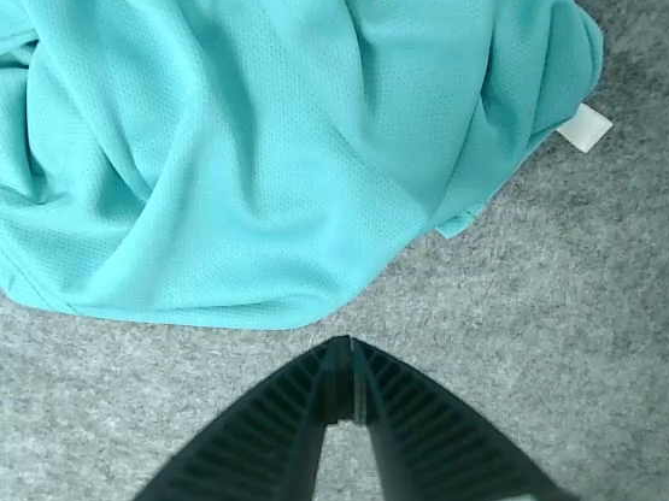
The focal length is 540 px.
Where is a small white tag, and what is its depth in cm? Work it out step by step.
Pixel: (585, 128)
Edges: (570, 142), (599, 113)
Span in the image = √((599 - 570)² + (142 - 113)²) = 41 px
Real span ≈ 1.3 cm
Distance from the camera = focal length × real span / span in the image = 540 × 1.3 / 41 = 17.1 cm
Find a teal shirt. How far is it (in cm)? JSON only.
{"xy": [241, 149], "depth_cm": 16.3}
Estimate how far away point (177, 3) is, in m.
0.148
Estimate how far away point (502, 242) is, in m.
0.202
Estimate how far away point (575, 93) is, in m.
0.165
